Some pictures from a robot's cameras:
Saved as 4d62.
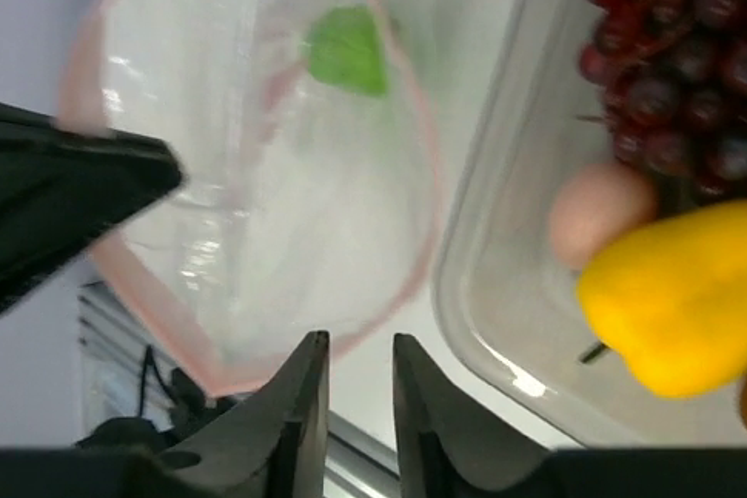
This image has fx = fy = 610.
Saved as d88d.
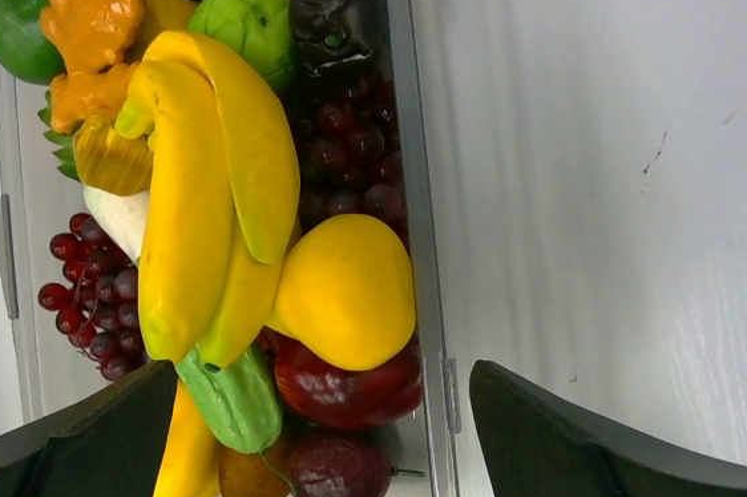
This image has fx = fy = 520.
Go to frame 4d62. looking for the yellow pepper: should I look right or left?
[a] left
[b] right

b

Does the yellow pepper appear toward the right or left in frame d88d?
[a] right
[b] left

b

